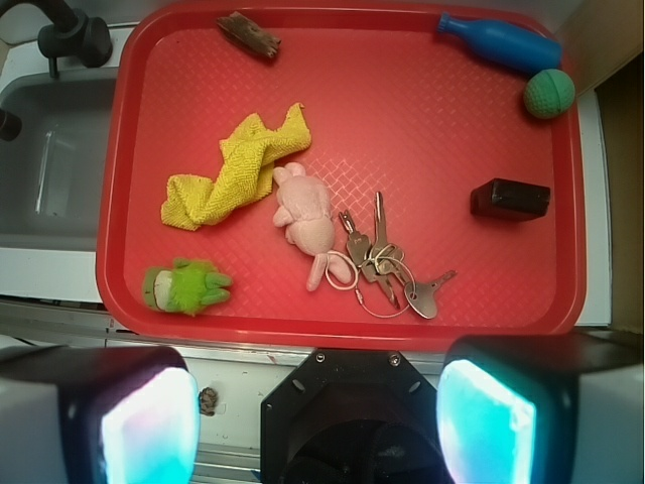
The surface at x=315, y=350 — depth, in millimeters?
265 millimeters, roughly.
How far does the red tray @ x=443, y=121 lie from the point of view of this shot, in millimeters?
The red tray @ x=443, y=121 sits about 286 millimeters away.
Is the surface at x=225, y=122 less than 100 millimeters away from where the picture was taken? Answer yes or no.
No.
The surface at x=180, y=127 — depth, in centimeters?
The depth is 29.4 centimeters.
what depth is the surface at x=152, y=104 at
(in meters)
0.298 meters, roughly.
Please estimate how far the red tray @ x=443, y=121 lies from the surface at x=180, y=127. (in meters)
Looks like 0.234 meters.
